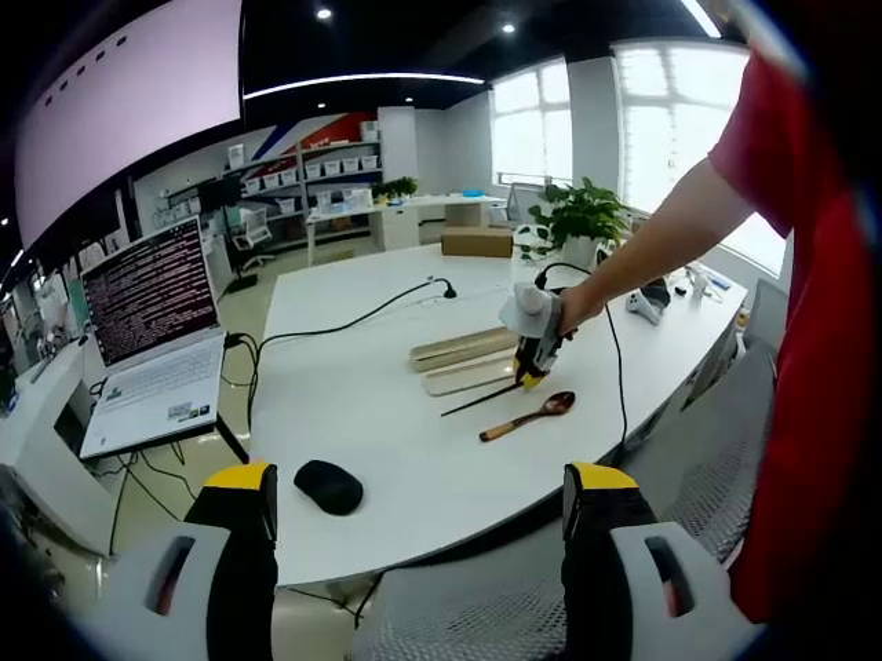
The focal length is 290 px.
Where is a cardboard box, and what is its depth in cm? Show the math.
Position in the image: (466, 241)
Endpoints: (441, 240), (511, 243)
Size in the image = √((511 - 441)² + (243 - 240)²) = 70 px
True size ≈ 28.1 cm
Distance = focal length · true size / size in the image = 290 · 28.1 / 70 = 116.4 cm
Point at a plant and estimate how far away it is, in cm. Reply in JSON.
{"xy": [583, 212], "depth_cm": 96.5}
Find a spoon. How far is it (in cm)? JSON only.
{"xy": [558, 402], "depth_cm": 44.7}
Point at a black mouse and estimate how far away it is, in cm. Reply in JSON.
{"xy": [323, 481], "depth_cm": 33.7}
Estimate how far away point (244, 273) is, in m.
3.601
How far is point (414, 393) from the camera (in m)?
0.510
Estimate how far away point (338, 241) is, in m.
4.246
